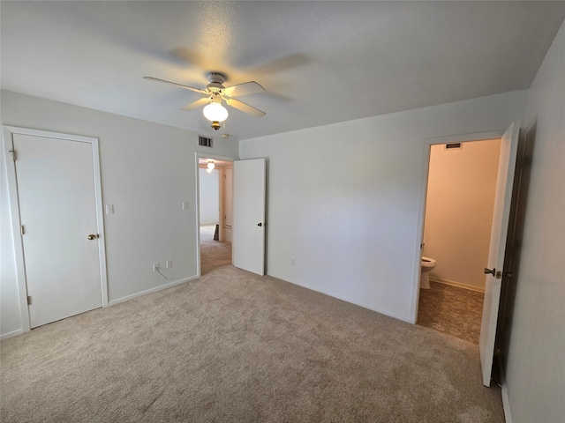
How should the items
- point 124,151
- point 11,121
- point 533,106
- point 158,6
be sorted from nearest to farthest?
point 158,6 → point 533,106 → point 11,121 → point 124,151

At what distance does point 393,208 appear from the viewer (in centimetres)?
270

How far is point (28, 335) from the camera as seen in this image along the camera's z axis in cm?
234

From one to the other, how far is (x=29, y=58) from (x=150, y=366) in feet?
8.34

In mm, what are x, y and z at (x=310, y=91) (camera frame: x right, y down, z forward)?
(254, -1101, 2078)

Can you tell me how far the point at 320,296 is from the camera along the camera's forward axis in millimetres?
3295

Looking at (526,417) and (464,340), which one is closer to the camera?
(526,417)

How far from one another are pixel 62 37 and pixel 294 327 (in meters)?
3.02

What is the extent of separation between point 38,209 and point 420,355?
410cm

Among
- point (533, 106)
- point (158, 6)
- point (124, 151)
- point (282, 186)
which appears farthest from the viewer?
point (282, 186)

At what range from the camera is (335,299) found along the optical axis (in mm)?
3223

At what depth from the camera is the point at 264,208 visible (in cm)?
393

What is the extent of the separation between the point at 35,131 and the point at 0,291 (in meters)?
1.63

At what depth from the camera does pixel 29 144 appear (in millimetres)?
2312

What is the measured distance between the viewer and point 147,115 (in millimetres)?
2924

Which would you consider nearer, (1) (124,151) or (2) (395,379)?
(2) (395,379)

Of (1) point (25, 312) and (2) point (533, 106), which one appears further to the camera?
(1) point (25, 312)

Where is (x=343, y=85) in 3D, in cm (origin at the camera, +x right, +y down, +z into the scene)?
(53, -109, 195)

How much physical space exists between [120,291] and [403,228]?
368 cm

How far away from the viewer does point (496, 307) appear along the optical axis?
1734 millimetres

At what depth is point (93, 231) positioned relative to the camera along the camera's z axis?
9.05 feet

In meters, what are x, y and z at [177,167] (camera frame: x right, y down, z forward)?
(-1.59, -0.67, 3.47)

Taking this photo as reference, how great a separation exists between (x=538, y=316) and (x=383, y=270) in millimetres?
1615
